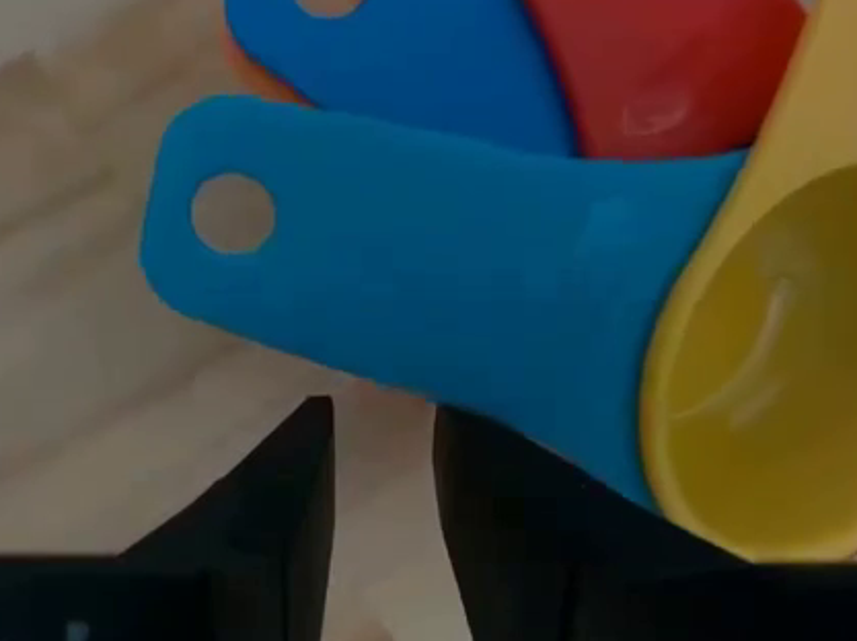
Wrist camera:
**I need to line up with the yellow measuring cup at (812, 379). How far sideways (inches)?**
right by 2.8

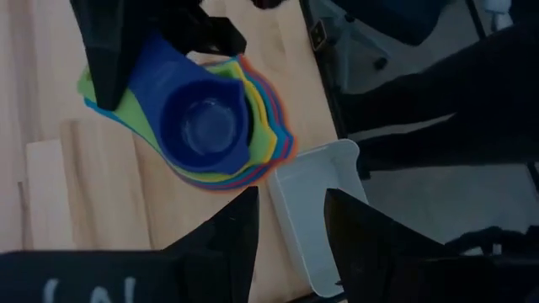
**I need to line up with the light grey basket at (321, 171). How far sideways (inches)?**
right by 2.9

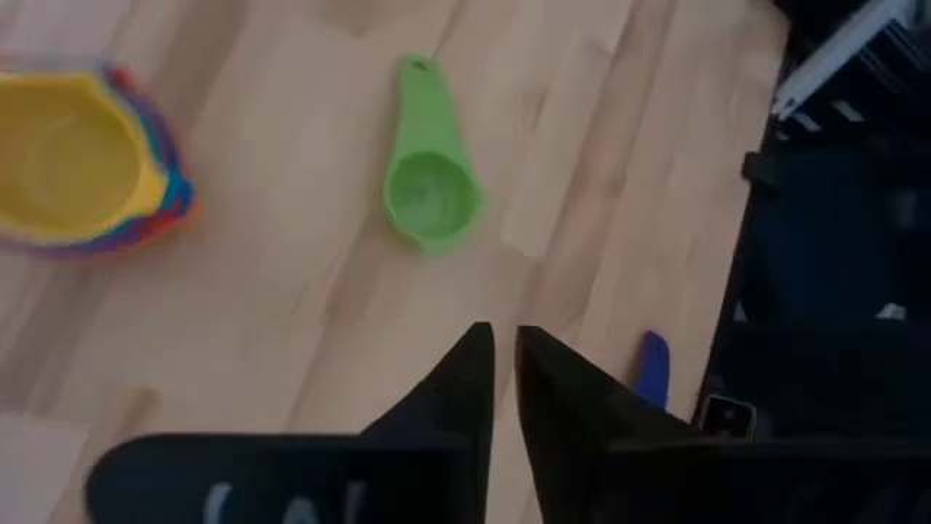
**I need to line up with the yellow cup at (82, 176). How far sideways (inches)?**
left by 7.2

